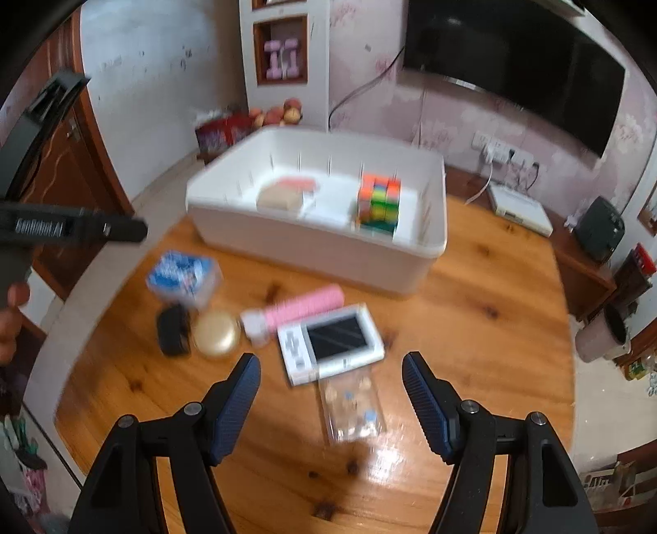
Depth of the gold round tin from the viewer?
9.2 inches
Report the depth value at the white bin @ column 329, row 251.
10.0 inches
Camera distance of the pink tube?
9.6 inches
